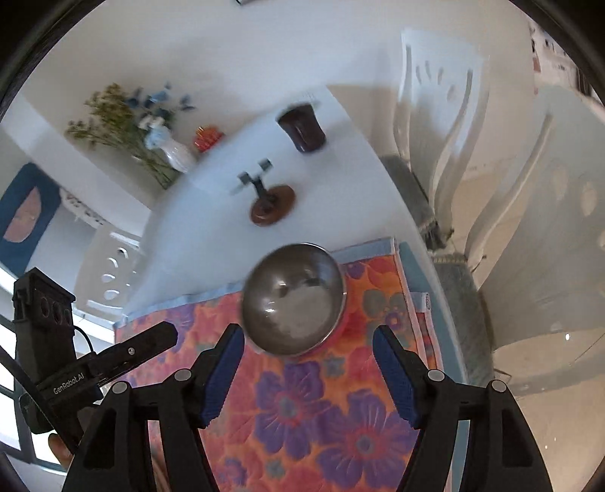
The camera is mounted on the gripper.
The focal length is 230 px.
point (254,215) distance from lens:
41.5 centimetres
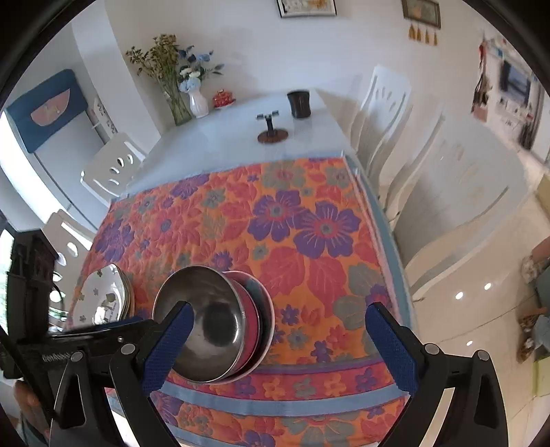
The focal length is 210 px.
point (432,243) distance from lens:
44.8 centimetres
